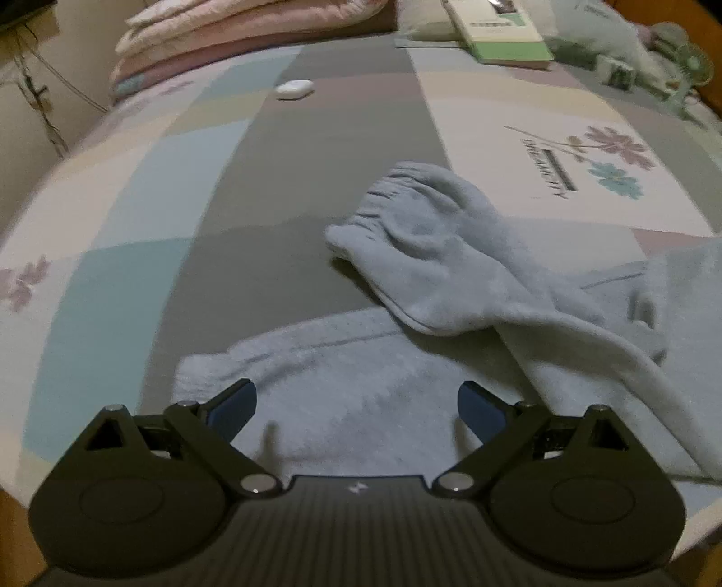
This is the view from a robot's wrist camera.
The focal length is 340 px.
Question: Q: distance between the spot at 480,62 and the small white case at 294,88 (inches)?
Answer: approx. 13.9 in

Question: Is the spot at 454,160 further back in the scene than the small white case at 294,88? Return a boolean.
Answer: false

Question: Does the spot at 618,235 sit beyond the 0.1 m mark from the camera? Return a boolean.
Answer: true

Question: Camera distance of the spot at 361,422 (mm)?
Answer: approx. 171 mm

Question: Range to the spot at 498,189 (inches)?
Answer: approx. 10.5 in

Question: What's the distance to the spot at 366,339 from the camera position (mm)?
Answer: approx. 195 mm

